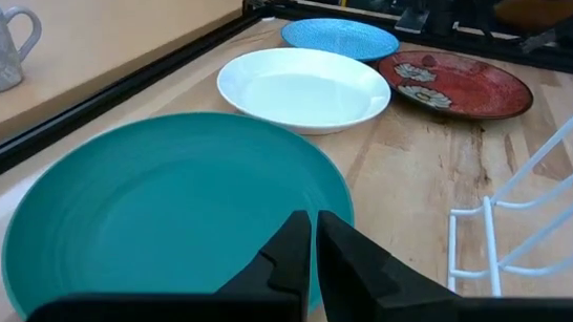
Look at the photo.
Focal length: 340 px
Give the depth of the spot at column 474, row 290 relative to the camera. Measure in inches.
10.3
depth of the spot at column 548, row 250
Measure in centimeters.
29.7
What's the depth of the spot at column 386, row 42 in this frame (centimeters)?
62.8
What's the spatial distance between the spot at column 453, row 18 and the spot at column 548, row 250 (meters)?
0.537
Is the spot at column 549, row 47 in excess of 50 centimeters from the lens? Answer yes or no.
Yes.
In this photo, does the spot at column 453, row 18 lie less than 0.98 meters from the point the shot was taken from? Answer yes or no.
Yes.
